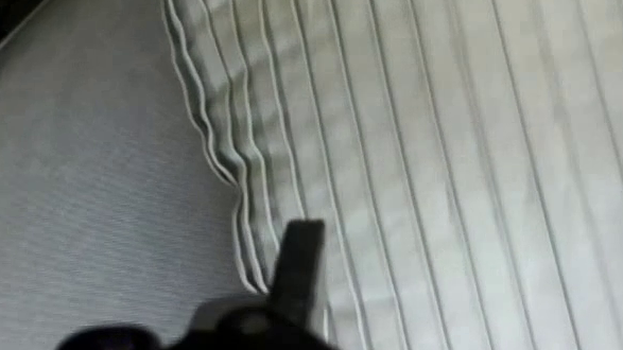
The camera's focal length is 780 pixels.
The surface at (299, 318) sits 4.9 inches from the camera.
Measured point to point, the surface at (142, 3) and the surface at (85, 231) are 5.1 inches apart.
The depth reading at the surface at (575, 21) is 9.8 inches.
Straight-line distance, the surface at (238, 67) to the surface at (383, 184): 2.8 inches.
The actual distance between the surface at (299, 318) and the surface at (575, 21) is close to 6.6 inches.
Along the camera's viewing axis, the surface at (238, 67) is 11.5 inches out.
